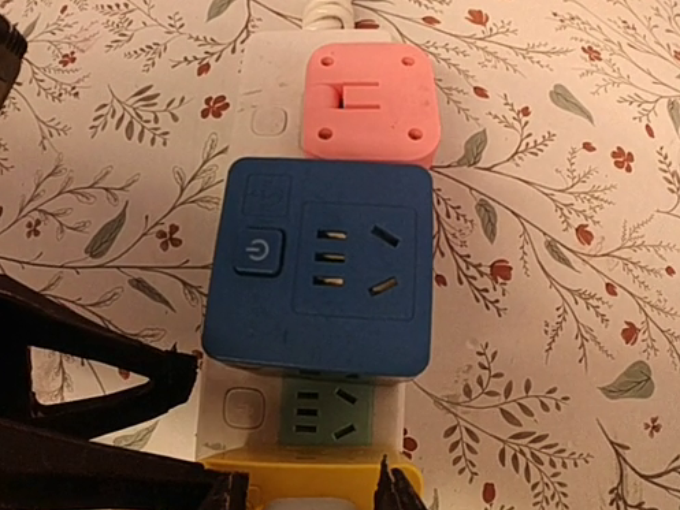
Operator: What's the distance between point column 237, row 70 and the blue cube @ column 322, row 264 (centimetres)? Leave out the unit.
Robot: 18.0
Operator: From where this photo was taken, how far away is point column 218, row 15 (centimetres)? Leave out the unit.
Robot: 26.9
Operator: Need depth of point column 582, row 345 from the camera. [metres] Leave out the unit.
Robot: 0.202
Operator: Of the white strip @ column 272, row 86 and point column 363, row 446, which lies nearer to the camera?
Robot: point column 363, row 446
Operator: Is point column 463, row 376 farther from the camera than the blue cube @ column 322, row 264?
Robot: yes
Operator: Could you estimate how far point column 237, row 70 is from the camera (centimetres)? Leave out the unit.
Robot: 25.2
